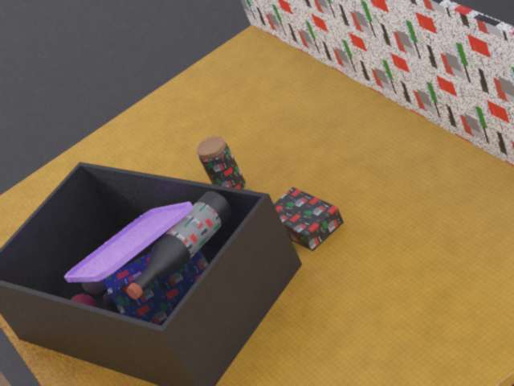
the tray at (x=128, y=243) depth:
2.55 metres.
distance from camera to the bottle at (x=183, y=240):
2.41 metres.
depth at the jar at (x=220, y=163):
2.77 metres.
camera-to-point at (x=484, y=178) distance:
2.56 metres.
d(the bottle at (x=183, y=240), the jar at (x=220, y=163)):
0.41 metres.
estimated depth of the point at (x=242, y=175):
2.85 metres.
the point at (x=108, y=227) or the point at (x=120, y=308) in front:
The point at (x=120, y=308).
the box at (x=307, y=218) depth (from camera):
2.59 metres.
